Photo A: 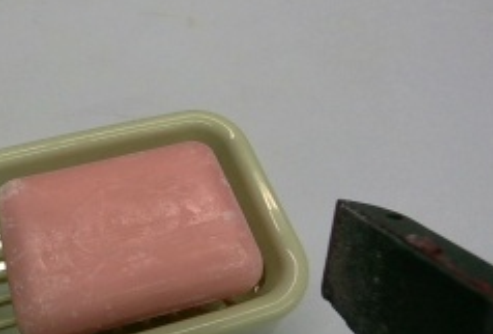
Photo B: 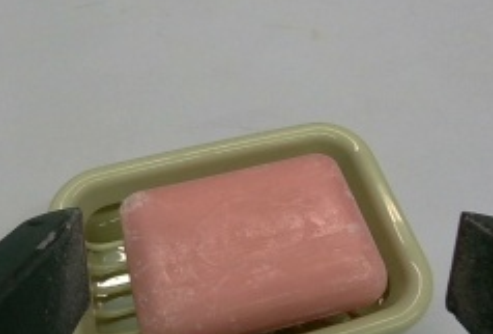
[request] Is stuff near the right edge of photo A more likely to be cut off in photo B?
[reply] yes
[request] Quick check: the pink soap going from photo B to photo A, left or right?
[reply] left
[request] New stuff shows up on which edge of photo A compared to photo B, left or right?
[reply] right
